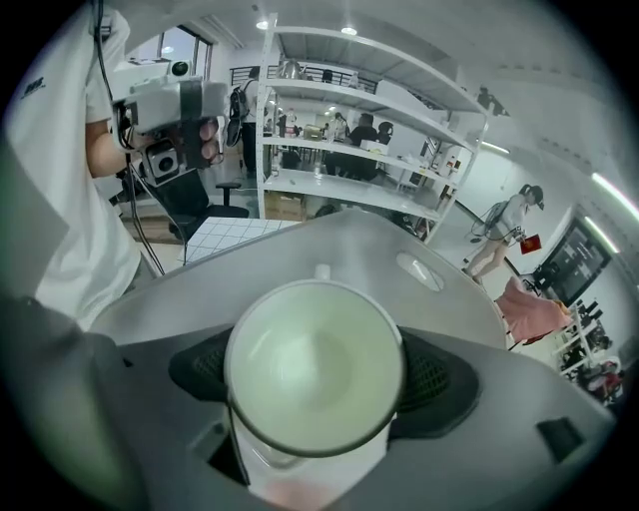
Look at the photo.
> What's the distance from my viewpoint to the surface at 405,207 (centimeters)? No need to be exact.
144 centimeters, roughly.
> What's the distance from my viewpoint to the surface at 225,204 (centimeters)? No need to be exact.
125 centimeters, roughly.
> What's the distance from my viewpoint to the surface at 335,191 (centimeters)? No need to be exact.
133 centimeters, roughly.
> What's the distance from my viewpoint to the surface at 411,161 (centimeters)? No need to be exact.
121 centimeters, roughly.
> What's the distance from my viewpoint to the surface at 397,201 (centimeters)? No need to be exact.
153 centimeters, roughly.
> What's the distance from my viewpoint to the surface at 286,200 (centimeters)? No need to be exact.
134 centimeters, roughly.
